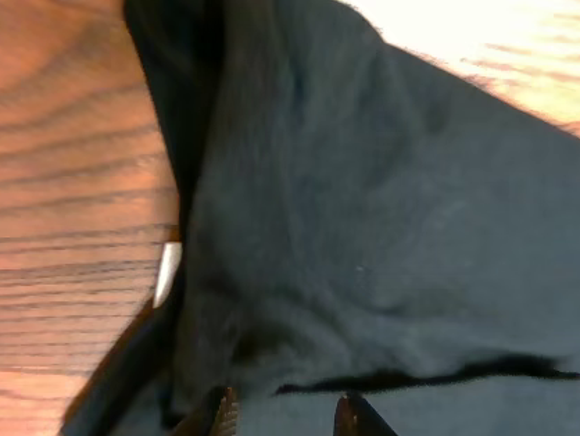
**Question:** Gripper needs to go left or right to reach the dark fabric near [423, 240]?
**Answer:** right

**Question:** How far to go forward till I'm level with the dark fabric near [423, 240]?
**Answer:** about 76 millimeters

